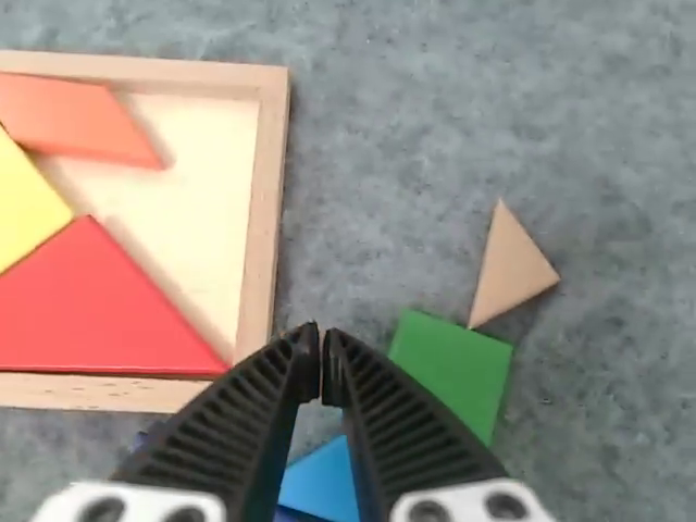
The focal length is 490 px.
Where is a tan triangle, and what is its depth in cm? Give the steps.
Position in the image: (510, 266)
Opposite edges: (482, 263), (559, 281)
Apparent size = √((559 - 482)² + (281 - 263)²) = 79 px
Physical size ≈ 2.5 cm
Distance = focal length × physical size / apparent size = 490 × 2.5 / 79 = 15.5 cm
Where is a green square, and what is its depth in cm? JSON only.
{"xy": [451, 364], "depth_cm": 14.9}
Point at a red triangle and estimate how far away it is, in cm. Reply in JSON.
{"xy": [99, 310], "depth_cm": 15.0}
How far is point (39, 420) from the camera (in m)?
0.15
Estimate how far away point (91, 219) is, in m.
0.16
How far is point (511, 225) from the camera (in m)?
0.17
